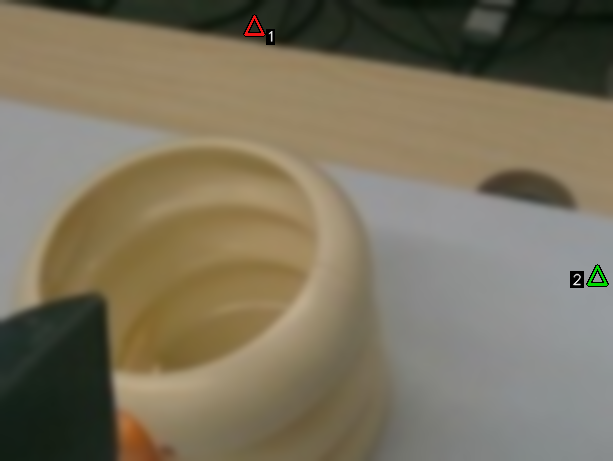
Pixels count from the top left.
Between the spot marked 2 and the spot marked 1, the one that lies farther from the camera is the spot marked 1.
